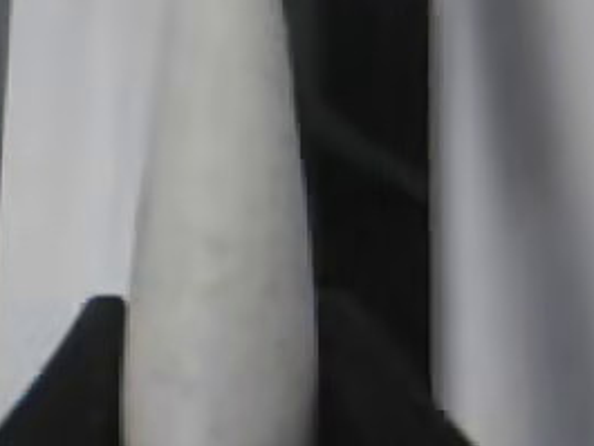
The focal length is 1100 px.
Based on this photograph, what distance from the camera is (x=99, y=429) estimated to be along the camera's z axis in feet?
0.30

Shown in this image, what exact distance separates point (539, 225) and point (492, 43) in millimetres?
56

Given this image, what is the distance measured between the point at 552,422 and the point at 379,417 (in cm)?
23.9

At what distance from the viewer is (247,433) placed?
0.09 m

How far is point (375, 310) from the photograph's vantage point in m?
0.32

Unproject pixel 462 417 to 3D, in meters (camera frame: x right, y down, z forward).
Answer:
(0.047, 0.055, 0.320)

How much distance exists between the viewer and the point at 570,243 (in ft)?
1.06

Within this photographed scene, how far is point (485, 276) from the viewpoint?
324 millimetres

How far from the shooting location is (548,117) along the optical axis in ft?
1.07

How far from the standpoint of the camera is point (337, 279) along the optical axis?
1.065 feet

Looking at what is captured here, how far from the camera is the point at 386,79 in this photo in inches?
12.96

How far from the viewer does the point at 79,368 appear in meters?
0.10

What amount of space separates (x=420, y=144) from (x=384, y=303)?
0.05m

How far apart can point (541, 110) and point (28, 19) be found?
16.2 centimetres

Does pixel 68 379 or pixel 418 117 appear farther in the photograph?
pixel 418 117

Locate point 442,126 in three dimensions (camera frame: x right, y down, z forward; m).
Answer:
(0.043, -0.029, 0.330)

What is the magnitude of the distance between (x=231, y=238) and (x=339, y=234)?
225 millimetres

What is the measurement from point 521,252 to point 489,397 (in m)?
0.04

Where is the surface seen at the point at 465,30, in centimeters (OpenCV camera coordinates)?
(5.1, -5.8, 33.2)
